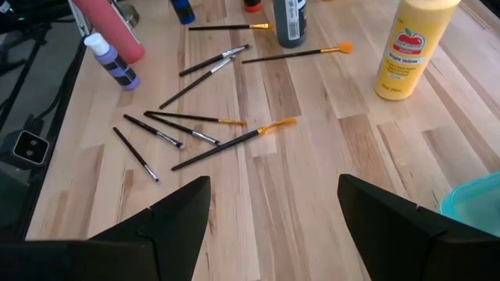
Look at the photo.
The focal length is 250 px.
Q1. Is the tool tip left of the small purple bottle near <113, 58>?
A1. No.

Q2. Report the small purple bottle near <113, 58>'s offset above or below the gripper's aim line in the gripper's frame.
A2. Up by 3.8cm.

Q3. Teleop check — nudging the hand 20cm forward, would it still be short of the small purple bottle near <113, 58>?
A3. Yes.

